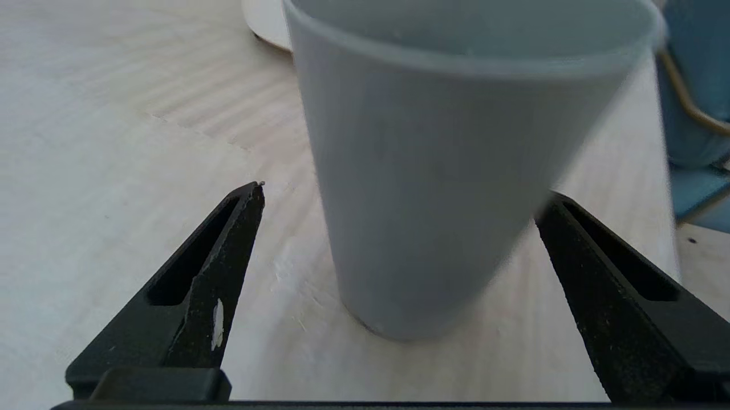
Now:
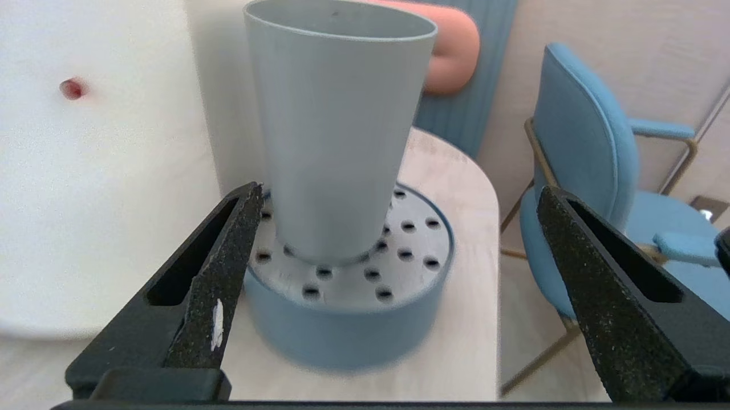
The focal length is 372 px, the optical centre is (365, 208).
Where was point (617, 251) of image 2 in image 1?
on the gripper
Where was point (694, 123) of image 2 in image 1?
out of view
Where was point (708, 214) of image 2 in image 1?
out of view
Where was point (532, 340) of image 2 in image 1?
hidden
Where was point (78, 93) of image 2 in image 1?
out of view
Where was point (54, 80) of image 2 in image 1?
out of view
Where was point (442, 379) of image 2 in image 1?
[606, 121]
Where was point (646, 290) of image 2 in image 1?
on the gripper
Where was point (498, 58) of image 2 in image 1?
out of view
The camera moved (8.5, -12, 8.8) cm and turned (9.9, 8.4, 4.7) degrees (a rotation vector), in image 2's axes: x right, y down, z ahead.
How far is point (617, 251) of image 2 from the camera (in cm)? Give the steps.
Same point in image 1: it moves with the camera, so can't triangulate
Estimated depth ≈ 9.7 cm
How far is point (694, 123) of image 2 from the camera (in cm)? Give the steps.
Same point in image 1: out of view, so can't triangulate
Estimated depth ≈ 105.7 cm
